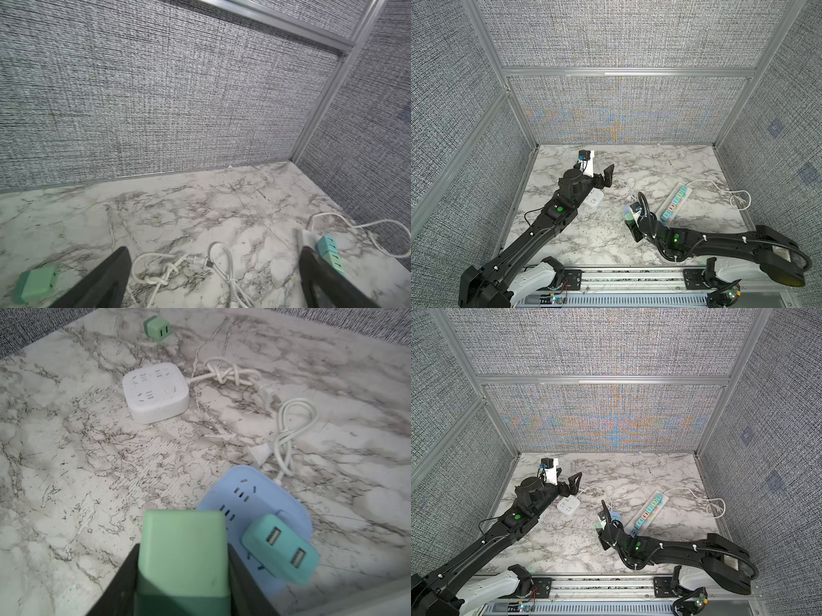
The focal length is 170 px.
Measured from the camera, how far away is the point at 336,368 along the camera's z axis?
363mm

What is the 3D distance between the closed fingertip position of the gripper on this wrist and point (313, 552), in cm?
9.0

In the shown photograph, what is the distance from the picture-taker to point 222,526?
8.3 centimetres

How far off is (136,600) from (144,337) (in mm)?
506

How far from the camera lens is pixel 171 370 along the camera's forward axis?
29.5 centimetres

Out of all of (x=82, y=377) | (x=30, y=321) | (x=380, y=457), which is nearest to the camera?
(x=380, y=457)

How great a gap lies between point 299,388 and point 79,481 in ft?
1.286

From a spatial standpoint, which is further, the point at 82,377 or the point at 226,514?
the point at 82,377

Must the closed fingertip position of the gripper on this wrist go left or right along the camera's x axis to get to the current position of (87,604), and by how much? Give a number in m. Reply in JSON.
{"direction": "left", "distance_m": 0.108}

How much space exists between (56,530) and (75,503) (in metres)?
0.035

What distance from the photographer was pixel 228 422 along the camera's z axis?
287 mm

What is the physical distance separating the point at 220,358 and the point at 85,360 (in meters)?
0.305

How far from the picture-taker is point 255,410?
0.301 metres

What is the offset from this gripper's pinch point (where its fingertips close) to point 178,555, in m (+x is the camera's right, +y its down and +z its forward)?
(-0.002, -0.010, -0.020)

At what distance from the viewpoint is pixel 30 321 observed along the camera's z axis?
367 millimetres

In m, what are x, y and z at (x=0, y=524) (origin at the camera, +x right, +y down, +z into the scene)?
(-0.256, 0.073, 0.188)

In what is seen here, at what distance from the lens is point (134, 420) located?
0.280 meters

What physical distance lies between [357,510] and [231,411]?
0.204 meters

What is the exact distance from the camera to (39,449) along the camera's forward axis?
0.243m

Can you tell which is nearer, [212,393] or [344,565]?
[344,565]

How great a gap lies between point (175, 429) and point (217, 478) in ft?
0.329

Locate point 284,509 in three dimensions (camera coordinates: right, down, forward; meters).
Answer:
(0.080, 0.046, 0.190)

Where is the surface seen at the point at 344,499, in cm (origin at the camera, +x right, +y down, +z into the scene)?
(16.9, 4.3, 23.5)

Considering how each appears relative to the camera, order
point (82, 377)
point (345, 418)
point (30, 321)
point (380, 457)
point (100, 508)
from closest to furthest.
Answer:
point (100, 508), point (380, 457), point (345, 418), point (82, 377), point (30, 321)

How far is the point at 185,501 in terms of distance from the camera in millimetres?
219

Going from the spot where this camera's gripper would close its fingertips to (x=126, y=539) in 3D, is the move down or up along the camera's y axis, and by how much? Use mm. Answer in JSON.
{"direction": "down", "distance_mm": 36}

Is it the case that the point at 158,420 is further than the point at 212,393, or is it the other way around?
the point at 212,393
